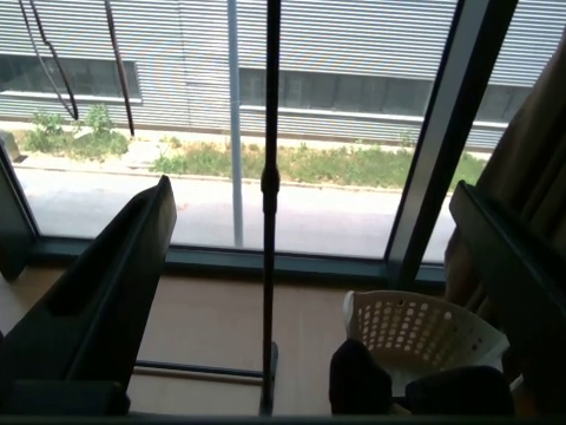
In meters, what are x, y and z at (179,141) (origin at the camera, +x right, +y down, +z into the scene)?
(-0.275, -0.190, 1.018)

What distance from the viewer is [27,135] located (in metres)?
1.009

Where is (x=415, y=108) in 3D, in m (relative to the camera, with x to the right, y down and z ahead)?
(0.330, -0.259, 0.944)

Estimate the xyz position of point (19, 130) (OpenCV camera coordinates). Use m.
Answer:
(-0.696, -0.217, 1.001)

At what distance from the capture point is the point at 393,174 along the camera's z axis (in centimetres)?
107.5

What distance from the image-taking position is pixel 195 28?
2.630ft

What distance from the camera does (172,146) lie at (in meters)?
1.030

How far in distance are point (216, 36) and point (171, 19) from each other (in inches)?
3.76

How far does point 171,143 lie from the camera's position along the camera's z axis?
1.022 metres

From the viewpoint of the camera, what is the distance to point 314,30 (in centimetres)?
82.8

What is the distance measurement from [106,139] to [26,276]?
1.679ft

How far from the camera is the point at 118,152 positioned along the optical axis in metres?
1.046

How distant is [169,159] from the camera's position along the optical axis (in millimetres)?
1057

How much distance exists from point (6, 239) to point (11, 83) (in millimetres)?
431

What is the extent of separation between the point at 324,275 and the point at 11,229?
92.8cm

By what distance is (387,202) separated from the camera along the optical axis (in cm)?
112.1

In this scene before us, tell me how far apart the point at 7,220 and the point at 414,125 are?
1.141 m
